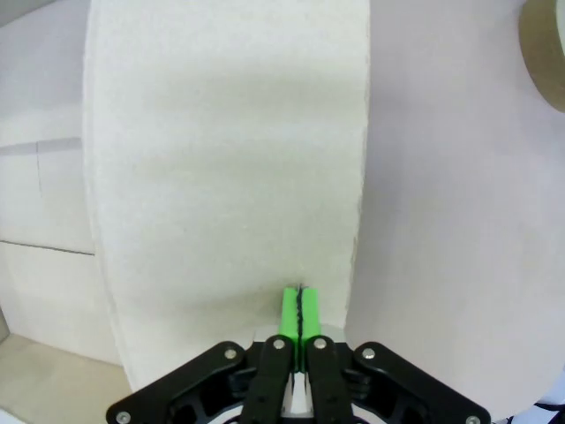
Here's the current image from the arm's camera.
Input: How much farther than the spot at pixel <329, 40> is the spot at pixel <216, 331> from the camera in millimetres? No need to be exact.
Output: 43 millimetres
Input: Is the spot at pixel <393, 254> farther from the camera than the spot at pixel <145, 344>, or is it the other way around?
Output: The spot at pixel <393, 254>
Input: Give me the depth of the spot at pixel <23, 370>. I need it in millimetres. No need to be exact.
Output: 237 millimetres
Input: Let me know the depth of the spot at pixel <171, 309>. I need it in millimetres. No need to be exact.
Output: 164 millimetres
Input: Depth estimate for the spot at pixel <92, 75>, please. I need it in millimetres. No need to be exact.
Output: 127 millimetres
Input: How far would I have to move to get from the spot at pixel <171, 309> to the spot at pixel <216, 331> in a straight line in millimetres? No need to be exact.
Output: 28 millimetres
